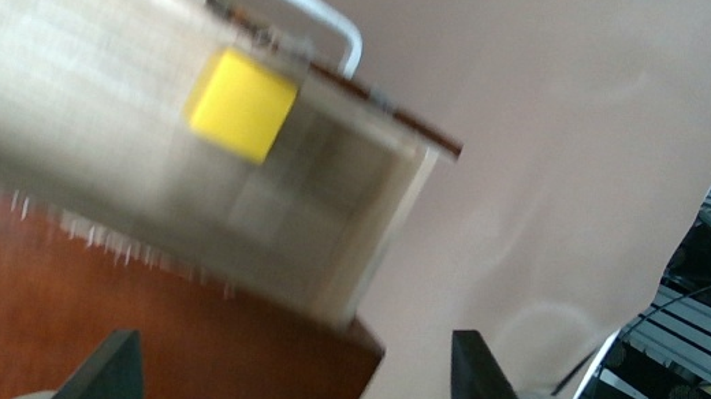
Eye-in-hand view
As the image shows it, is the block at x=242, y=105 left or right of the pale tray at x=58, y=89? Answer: Right
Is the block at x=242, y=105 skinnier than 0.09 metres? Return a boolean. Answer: True
